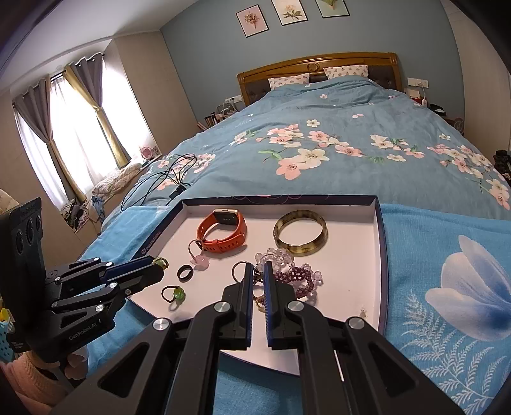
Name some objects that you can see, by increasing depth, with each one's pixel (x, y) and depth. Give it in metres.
white shallow box: [352, 264]; 0.174 m
green stone hair tie: [179, 295]; 0.197 m
brown bangle bracelet: [310, 248]; 0.200 m
pink pendant hair tie: [201, 262]; 0.228 m
orange smartwatch: [223, 216]; 0.266 m
black cable: [192, 159]; 0.962 m
floral pillow: [361, 70]; 1.194 m
floral pillow: [274, 83]; 1.666 m

